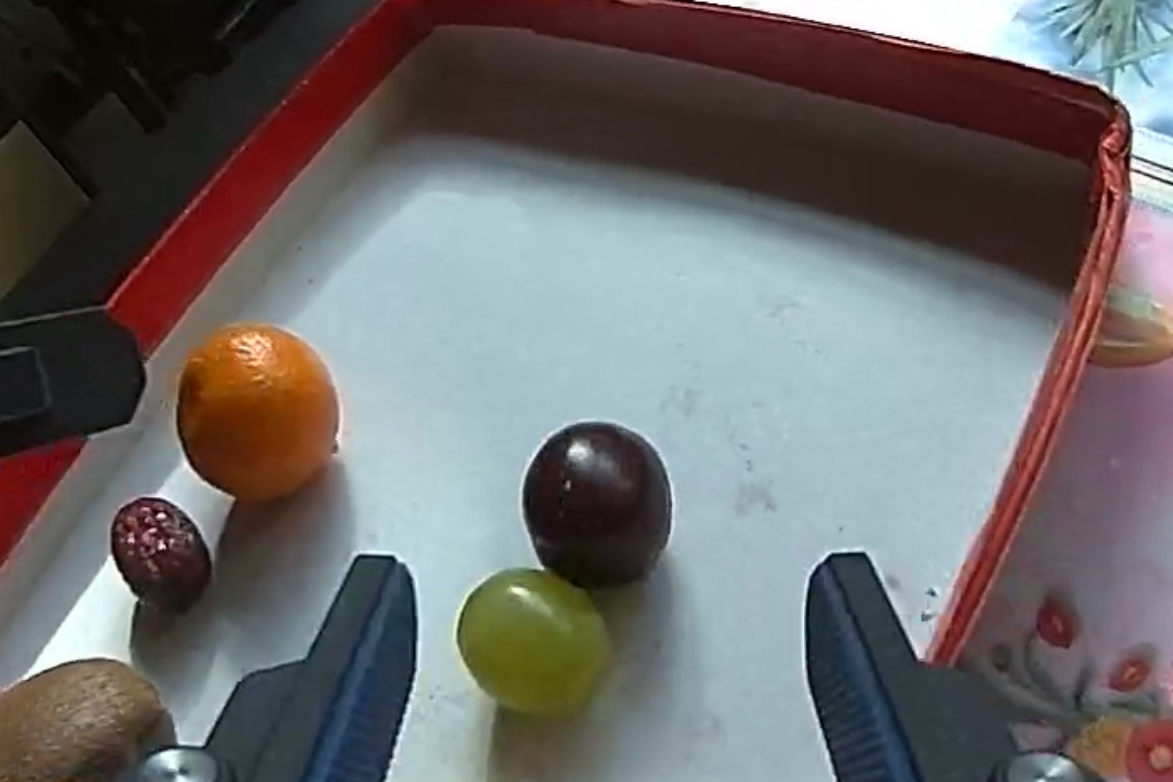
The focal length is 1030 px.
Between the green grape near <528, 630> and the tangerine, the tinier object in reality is the green grape.
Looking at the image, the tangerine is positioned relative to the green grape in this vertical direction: up.
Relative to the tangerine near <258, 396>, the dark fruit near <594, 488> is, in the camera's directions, 67 millimeters to the right, 13 millimeters down and 29 millimeters back.
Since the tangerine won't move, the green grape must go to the left in the image to meet it.
